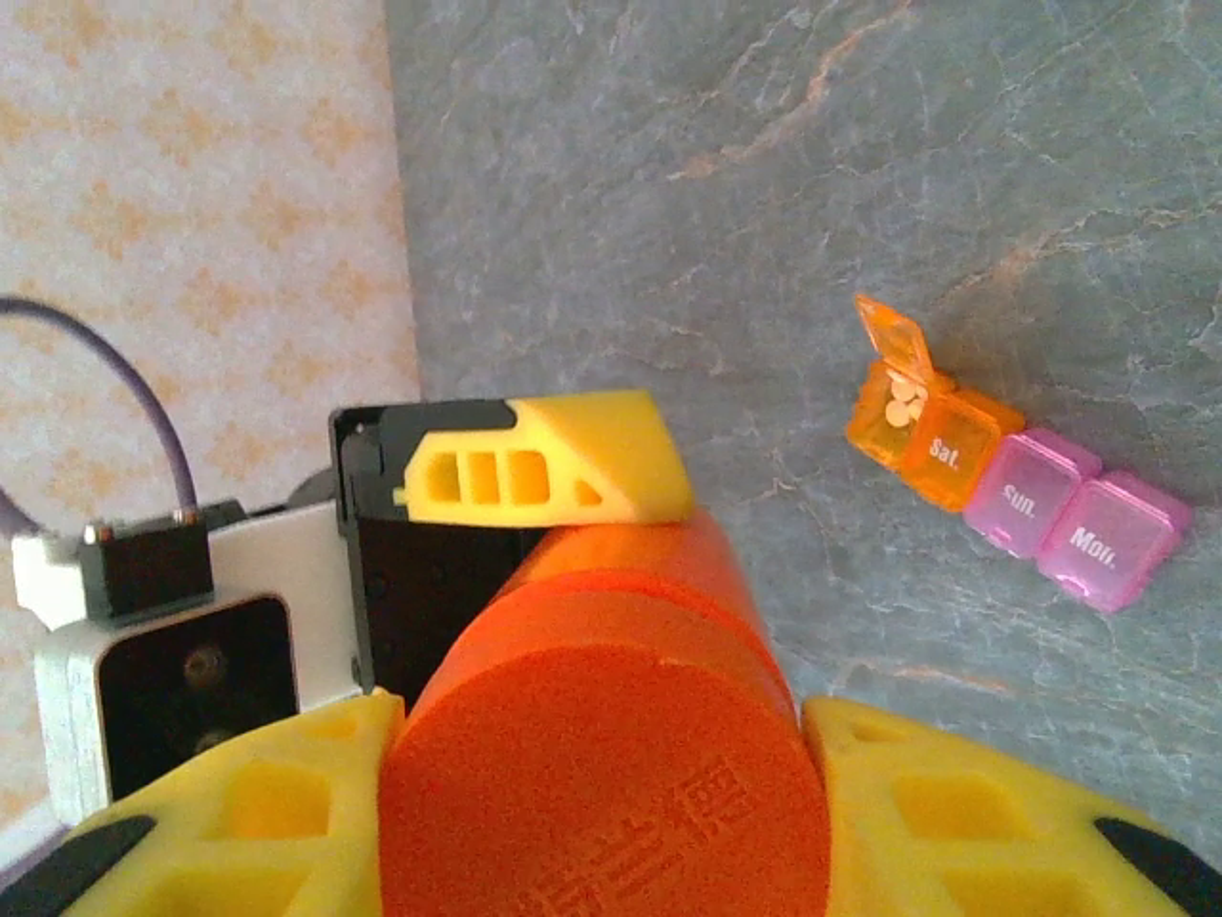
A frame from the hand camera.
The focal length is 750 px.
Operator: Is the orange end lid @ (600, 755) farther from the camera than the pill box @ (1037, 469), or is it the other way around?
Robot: pill box
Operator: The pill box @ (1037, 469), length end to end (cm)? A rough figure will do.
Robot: 4
